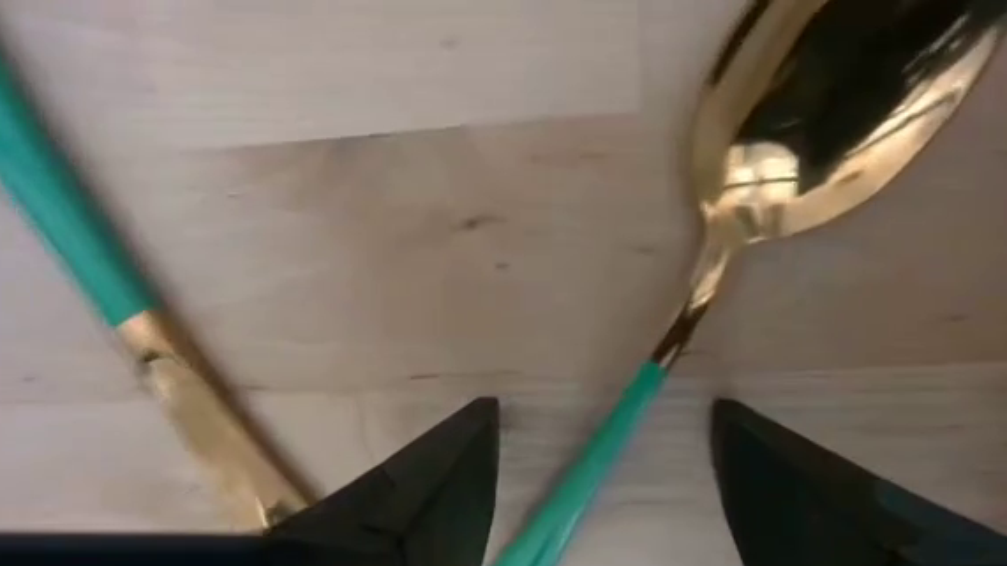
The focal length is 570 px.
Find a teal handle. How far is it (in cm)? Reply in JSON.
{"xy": [29, 164], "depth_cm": 9.4}
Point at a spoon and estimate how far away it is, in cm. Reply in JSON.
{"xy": [843, 76], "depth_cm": 8.0}
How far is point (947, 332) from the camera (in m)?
0.093
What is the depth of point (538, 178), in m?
0.091
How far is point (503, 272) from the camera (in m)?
0.096
